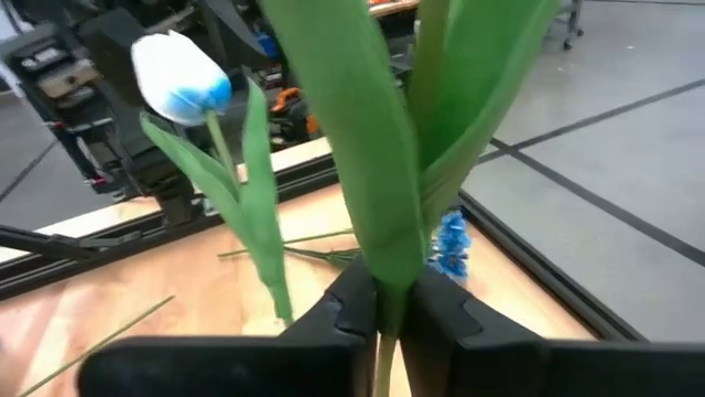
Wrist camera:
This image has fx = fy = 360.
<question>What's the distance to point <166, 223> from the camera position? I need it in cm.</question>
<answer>about 54.3 cm</answer>
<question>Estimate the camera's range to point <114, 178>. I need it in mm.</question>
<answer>about 2455 mm</answer>
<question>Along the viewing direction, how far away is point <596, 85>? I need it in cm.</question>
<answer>about 264.6 cm</answer>
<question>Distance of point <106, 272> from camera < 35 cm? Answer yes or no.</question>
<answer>no</answer>
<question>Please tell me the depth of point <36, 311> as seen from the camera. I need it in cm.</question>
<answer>about 46.5 cm</answer>
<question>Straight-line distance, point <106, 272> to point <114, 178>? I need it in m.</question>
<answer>about 2.370 m</answer>
